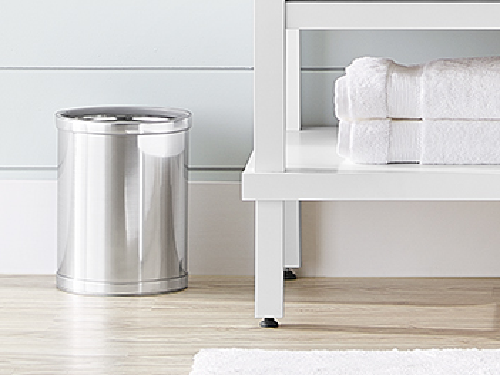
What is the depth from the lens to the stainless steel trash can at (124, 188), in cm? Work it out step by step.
Edge pixels: (123, 106), (123, 294)
True span across the line of sight ≈ 28.3 cm
Span in pixels = 294 - 106 = 188 px
Focal length ≈ 3110 px
Depth = focal length · true span / span in pixels = 3110 · 28.3 / 188 = 468.2 cm
